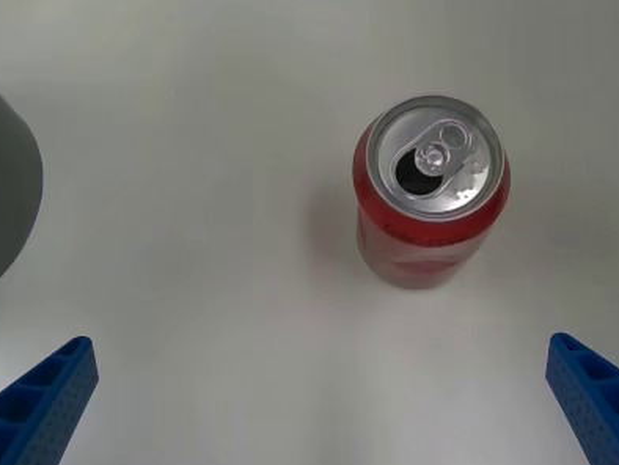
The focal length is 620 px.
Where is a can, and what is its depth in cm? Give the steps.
Position in the image: (429, 186)
Edges: (357, 197), (508, 186)
Size in pixels = sqrt((508 - 357)^2 + (197 - 186)^2) = 151 px
Actual size: about 6.1 cm
Distance from the camera = focal length * actual size / size in pixels = 620 * 6.1 / 151 = 25.0 cm
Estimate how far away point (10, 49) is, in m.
0.427
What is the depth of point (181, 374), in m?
0.343
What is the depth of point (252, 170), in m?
0.384
